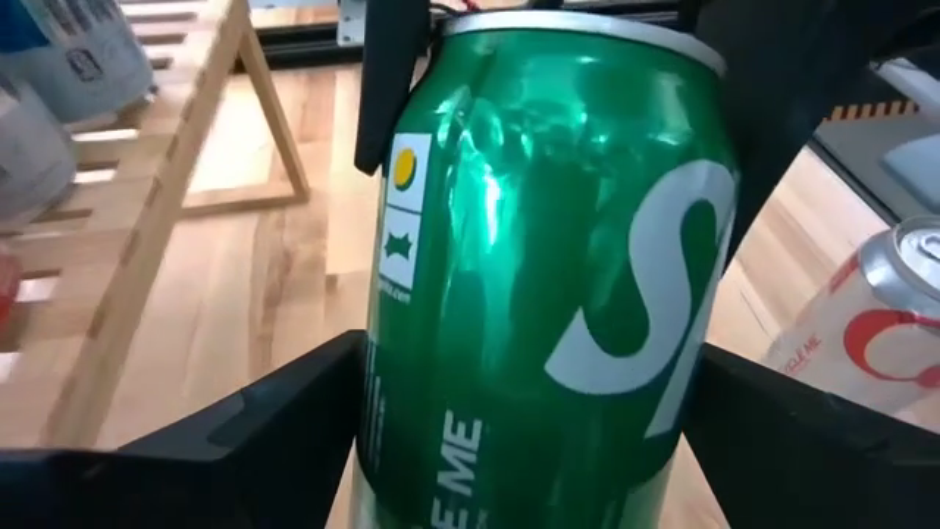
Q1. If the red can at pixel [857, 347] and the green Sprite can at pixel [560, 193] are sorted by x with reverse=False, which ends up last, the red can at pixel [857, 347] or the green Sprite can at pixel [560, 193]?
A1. The red can.

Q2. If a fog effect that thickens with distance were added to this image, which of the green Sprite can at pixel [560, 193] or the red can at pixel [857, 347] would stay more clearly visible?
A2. The green Sprite can.

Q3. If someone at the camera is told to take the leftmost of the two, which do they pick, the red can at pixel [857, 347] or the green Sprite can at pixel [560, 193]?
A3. The green Sprite can.

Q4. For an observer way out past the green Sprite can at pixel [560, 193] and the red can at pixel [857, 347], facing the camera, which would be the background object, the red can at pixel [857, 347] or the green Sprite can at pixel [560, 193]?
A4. The green Sprite can.

